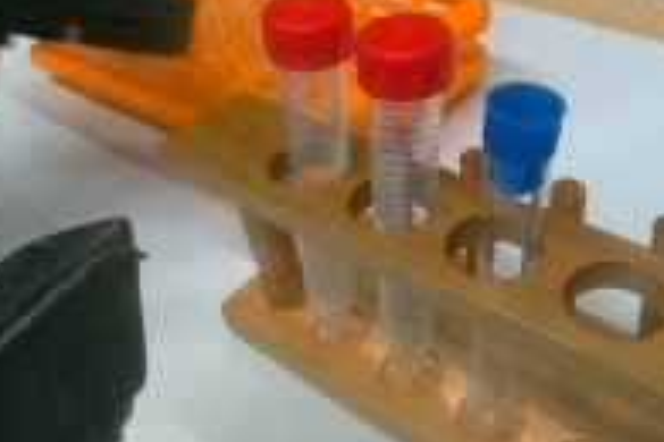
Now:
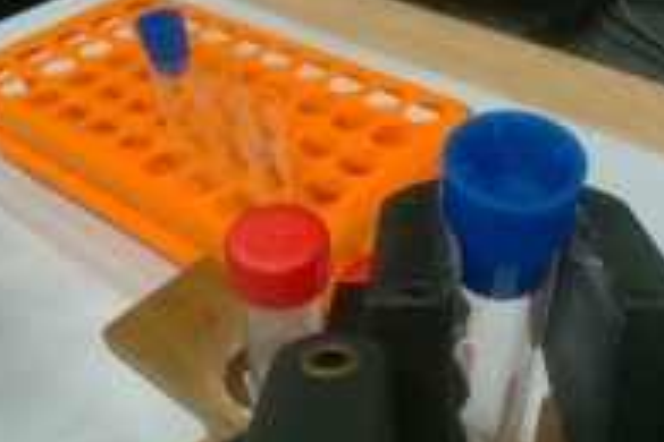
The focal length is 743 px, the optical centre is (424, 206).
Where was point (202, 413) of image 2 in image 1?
[248, 195]
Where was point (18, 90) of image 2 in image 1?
hidden
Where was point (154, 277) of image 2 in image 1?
hidden
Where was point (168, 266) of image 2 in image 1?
hidden
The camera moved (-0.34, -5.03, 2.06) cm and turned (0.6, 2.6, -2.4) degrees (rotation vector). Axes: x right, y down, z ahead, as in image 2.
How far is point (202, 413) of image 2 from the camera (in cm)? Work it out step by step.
Match in image 1: (248, 195)
Lens distortion: small
With the camera's turn undone = (248, 195) rotated by (-0.6, -2.6, 2.4) degrees = (212, 195)
Disparity in y = 195 - 413 = -218 px
Pixels from centre = 195 - 206 = -11 px
Depth = (focal length * move down - pixels from centre * move ahead) / disparity = (743 * (-5.03) - (-11) * 2.06) / (-218) = (-3737.29 - (-22.66)) / (-218) = -3714.63 / (-218) = 17.0 cm
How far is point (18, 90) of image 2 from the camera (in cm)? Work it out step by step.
Match in image 1: hidden, so can't triangulate
Estimated depth ~ 36.6 cm
